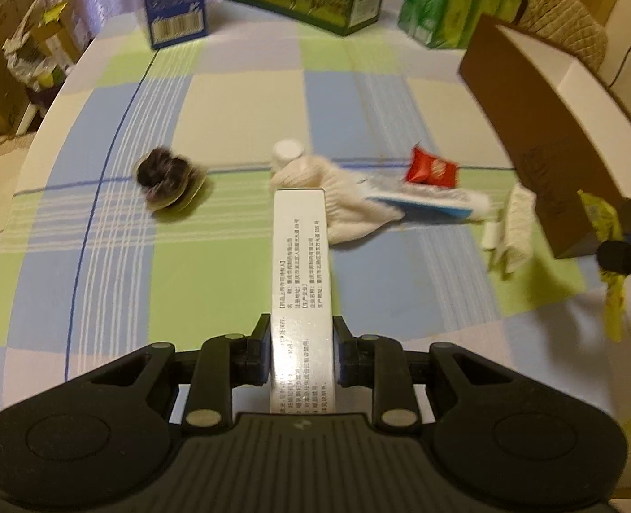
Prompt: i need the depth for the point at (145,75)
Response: 36.4 centimeters.

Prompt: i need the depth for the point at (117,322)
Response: 22.6 centimeters.

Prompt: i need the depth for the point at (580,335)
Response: 26.4 centimeters.

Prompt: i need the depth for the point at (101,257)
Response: 24.9 centimeters.

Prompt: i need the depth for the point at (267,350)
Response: 12.3 centimeters.

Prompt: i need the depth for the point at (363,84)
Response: 39.5 centimeters.

